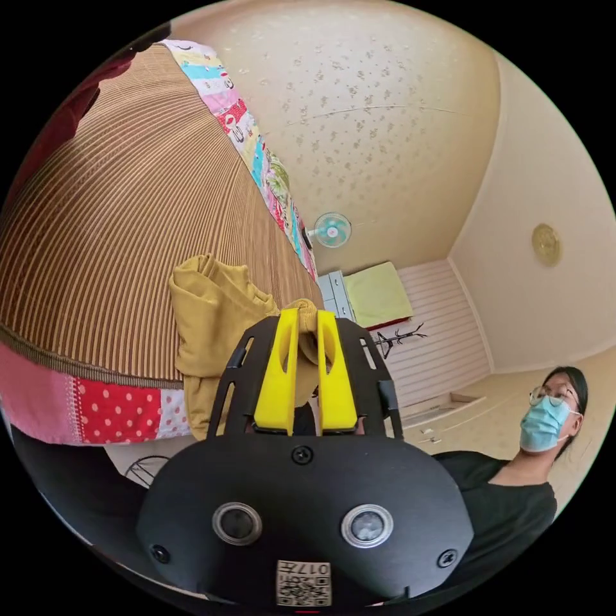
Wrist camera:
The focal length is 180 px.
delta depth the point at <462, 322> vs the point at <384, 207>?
~3.1 feet.
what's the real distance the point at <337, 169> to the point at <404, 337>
~11.8 feet.
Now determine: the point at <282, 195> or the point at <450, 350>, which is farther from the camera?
The point at <450, 350>.
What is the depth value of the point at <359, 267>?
~13.9 feet.
